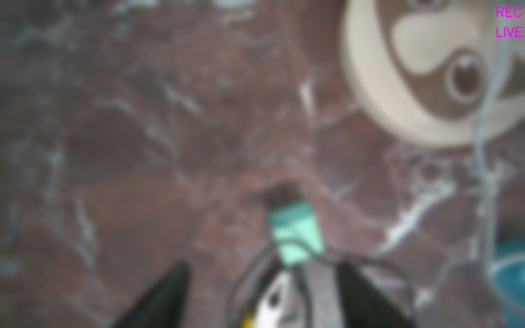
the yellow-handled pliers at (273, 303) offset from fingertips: right 0.010 m, down 0.099 m and forward 0.035 m
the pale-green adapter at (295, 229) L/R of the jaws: right
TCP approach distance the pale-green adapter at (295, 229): 0.061 m
